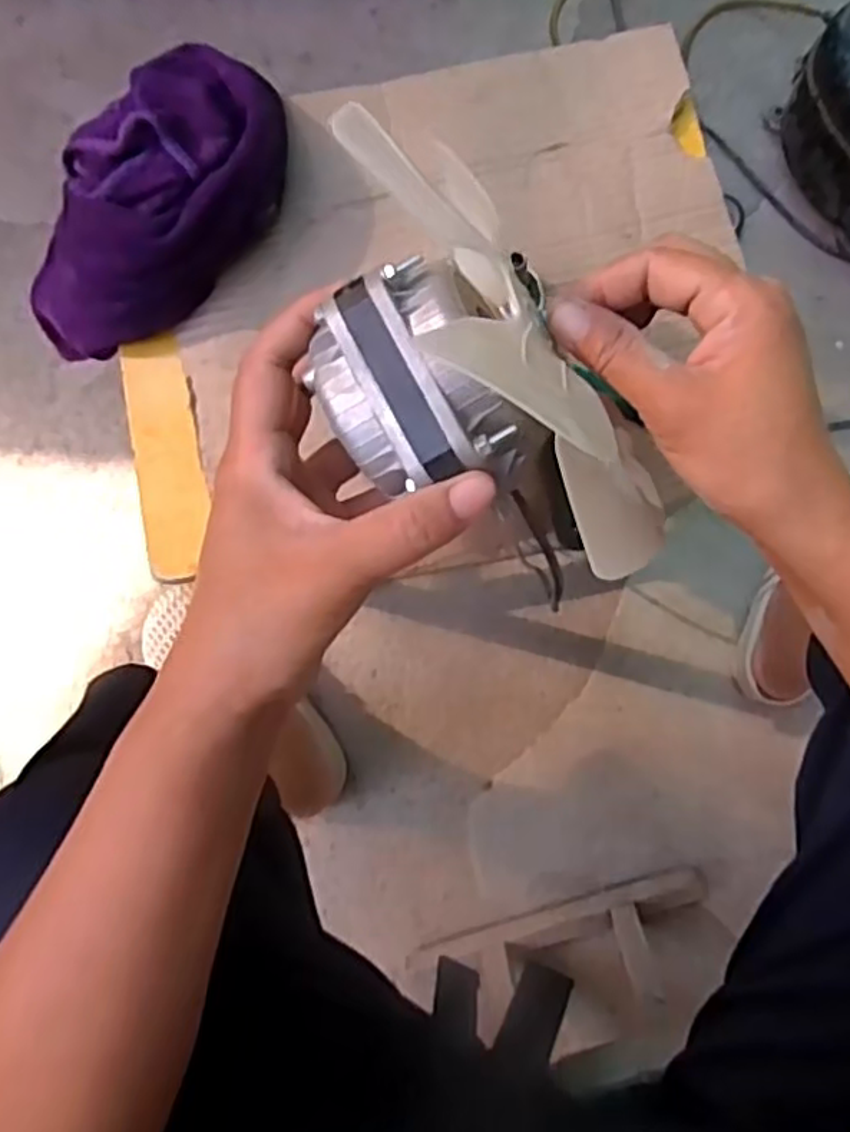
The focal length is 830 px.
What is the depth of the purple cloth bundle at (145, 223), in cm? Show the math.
Opposite edges: (269, 82), (38, 325)
Physical size ≈ 17.0 cm
Size in pixels = √((269 − 38)² + (325 − 82)²) = 335 px
Depth = focal length × physical size ÷ size in pixels = 830 × 17.0 ÷ 335 = 42.1 cm
